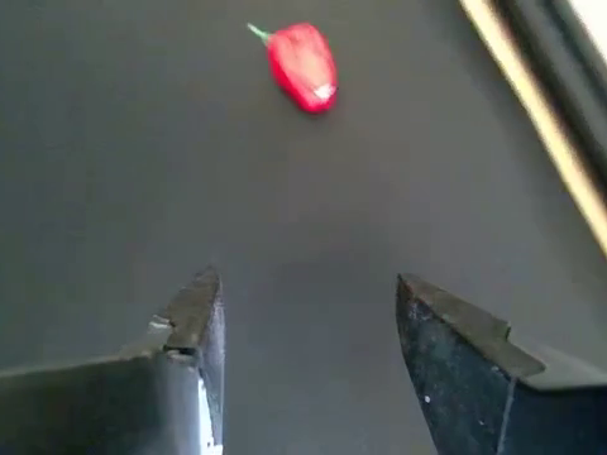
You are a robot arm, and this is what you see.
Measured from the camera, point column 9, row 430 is 0.04 meters away.
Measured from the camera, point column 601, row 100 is 0.17 meters away.
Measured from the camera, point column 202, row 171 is 0.21 meters away.
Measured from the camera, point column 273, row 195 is 0.20 meters away.
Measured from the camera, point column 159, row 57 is 0.21 meters away.
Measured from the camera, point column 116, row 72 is 0.22 meters away.
